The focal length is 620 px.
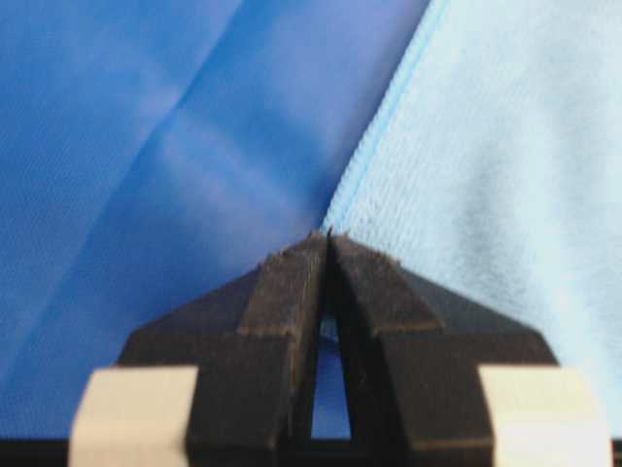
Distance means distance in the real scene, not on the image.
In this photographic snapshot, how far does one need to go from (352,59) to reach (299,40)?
16 mm

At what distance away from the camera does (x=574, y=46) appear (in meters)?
0.182

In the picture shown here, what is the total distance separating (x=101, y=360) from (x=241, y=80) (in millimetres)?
83

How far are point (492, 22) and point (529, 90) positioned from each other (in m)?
0.023

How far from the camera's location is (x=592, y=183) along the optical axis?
0.178 m

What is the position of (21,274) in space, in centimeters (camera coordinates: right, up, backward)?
(-7.0, -1.1, -15.6)

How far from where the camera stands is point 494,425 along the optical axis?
0.063 meters

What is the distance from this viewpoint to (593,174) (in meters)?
0.178

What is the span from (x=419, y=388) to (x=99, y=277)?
109 millimetres

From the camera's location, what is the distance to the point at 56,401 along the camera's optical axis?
0.495ft

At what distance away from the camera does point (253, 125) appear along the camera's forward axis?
0.554 ft

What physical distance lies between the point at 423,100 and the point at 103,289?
10.3cm

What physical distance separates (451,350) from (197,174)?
4.08 inches

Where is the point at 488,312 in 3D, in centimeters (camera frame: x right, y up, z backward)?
(2.6, -1.2, -8.6)

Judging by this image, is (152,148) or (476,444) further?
(152,148)

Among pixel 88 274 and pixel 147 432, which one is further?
pixel 88 274

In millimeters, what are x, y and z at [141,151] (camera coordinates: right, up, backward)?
(-42, 21, -163)

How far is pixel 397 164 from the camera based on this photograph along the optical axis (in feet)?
0.572

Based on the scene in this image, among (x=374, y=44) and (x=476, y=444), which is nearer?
(x=476, y=444)

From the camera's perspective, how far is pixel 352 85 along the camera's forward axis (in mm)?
175

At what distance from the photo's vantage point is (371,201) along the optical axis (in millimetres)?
172
